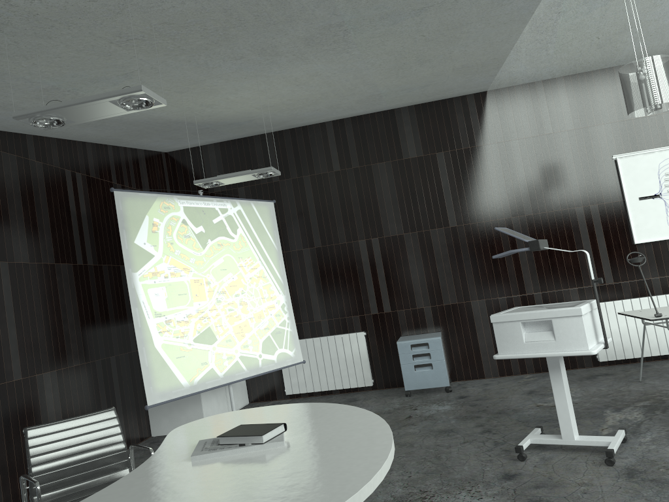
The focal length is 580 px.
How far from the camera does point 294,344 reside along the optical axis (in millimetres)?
6198

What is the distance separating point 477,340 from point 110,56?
4.90 m

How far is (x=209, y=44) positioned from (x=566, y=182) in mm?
4614

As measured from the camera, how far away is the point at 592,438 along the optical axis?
3.64m

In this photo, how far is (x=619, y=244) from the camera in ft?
20.8

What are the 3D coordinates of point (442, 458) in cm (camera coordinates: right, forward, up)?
(73, 394, -141)

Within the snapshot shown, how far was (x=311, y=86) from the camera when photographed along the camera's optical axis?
4.86m

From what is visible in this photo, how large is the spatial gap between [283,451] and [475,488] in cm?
192

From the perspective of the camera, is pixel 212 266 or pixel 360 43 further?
pixel 212 266

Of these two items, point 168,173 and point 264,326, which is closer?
point 264,326

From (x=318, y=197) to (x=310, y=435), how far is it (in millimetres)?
5172

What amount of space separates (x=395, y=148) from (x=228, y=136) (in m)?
1.99

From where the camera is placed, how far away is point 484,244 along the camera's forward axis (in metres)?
6.59

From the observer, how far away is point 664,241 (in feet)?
20.5

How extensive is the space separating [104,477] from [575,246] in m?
5.27

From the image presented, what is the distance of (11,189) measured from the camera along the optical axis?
179 inches

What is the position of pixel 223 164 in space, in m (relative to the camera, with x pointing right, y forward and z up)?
(-1.40, 7.26, 1.08)

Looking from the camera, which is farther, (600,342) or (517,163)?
(517,163)

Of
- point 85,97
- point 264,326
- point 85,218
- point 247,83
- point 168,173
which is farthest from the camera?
point 168,173

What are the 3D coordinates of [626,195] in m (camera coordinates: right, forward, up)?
(3.17, 6.31, 0.61)

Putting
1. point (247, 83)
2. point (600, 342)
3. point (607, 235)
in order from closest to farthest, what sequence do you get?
point (600, 342) → point (247, 83) → point (607, 235)

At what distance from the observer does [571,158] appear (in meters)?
6.48

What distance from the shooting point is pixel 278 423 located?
2.01 metres
